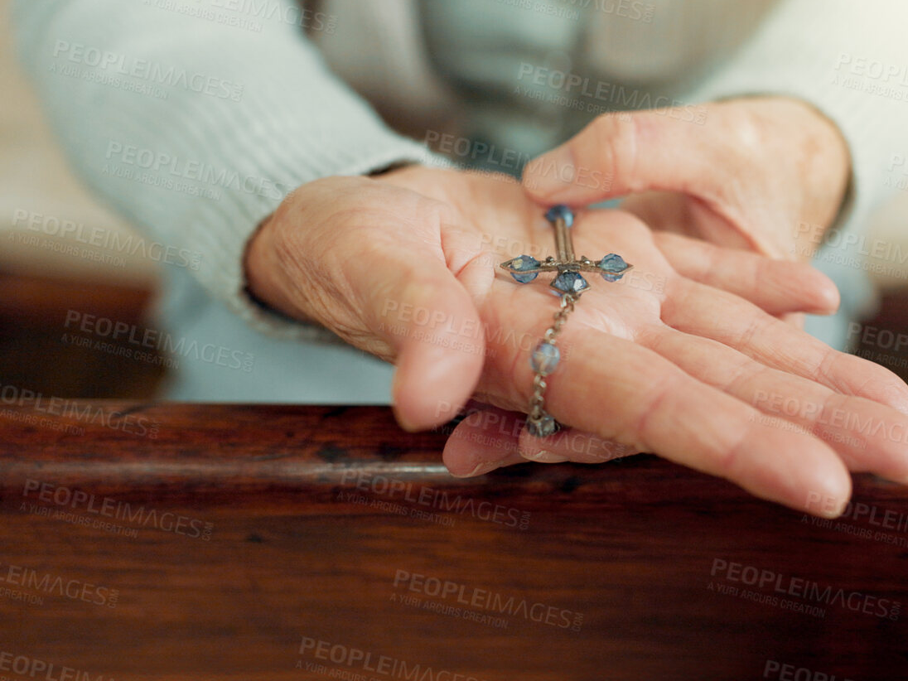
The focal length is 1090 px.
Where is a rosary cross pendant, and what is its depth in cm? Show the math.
Position in the image: (569, 297)
Opposite edges: (533, 436), (572, 210)
Size in the image = √((572 - 533)² + (436 - 210)²) = 229 px
Real size ≈ 4.2 cm
Distance = focal length · real size / size in the image = 1090 · 4.2 / 229 = 20.0 cm
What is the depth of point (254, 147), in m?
0.229
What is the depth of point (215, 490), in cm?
15.7
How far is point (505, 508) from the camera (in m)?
0.160
